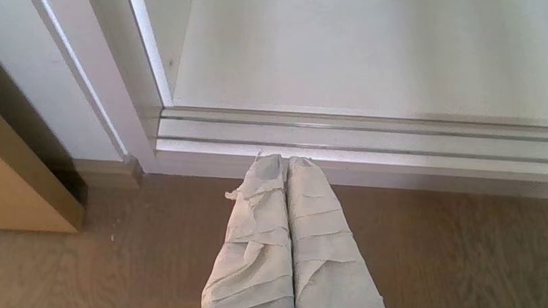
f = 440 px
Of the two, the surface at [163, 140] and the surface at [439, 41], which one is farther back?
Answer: The surface at [439, 41]
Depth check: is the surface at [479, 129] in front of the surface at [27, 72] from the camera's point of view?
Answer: No
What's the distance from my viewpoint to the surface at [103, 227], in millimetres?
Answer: 732 millimetres
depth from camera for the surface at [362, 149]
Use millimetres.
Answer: 753 millimetres
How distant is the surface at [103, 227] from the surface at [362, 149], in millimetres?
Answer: 466 millimetres
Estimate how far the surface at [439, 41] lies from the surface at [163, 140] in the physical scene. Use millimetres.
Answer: 547 millimetres
